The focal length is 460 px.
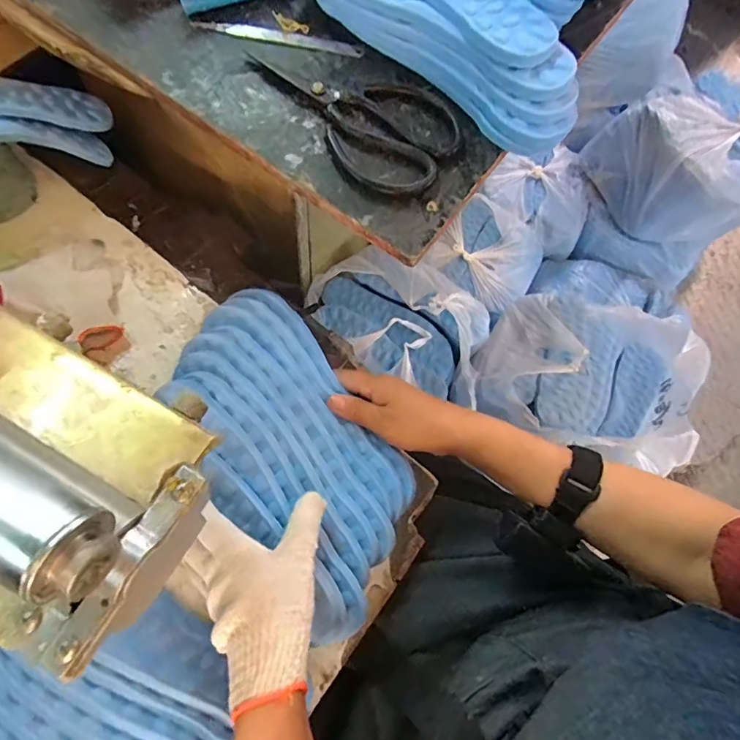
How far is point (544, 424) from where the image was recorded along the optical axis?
71.4 cm

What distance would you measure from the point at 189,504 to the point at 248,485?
16.6cm

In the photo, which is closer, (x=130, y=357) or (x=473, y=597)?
(x=473, y=597)

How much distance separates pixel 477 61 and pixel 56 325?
1.130 ft

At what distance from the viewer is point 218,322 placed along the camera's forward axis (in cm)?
43.9

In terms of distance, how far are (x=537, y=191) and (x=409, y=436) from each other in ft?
3.083

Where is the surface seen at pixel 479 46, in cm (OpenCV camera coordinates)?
(8.0, -23.8, 34.0)

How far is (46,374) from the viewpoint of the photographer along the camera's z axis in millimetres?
252

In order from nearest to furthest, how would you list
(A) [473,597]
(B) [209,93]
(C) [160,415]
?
(C) [160,415] < (B) [209,93] < (A) [473,597]

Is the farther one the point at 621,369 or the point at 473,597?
the point at 621,369

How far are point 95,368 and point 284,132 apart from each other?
230 mm

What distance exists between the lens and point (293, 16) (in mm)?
395

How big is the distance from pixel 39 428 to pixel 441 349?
60.4cm

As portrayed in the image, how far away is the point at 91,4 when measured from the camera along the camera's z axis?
38.9cm

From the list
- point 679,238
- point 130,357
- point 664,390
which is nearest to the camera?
point 130,357

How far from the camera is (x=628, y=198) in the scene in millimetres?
1019

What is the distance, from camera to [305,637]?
0.293m

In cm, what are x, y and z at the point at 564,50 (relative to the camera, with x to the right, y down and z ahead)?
(14.5, -23.8, 34.5)

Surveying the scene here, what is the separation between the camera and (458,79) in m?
0.364

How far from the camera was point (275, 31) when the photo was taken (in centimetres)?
38.7

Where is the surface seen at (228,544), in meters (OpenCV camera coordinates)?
(-0.100, 0.124, 0.328)

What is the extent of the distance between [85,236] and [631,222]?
1072 mm

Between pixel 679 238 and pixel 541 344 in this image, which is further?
pixel 679 238
